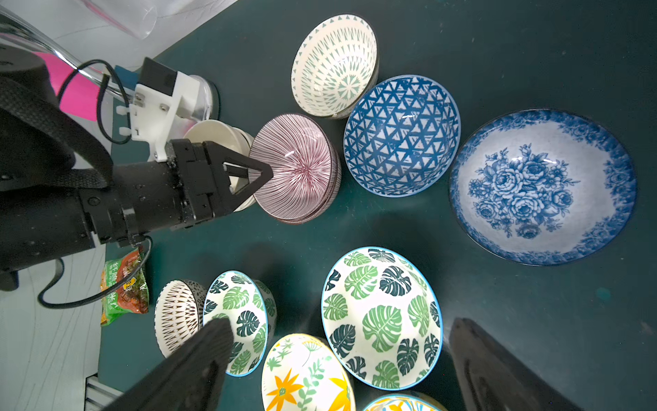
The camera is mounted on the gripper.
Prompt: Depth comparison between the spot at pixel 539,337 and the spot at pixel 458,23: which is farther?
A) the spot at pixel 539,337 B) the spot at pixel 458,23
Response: B

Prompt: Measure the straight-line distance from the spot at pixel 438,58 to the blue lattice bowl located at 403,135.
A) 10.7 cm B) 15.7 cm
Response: A

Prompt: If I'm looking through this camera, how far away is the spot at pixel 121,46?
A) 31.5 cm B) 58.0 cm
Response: B

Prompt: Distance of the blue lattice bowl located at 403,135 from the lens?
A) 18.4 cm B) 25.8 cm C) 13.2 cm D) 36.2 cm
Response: B

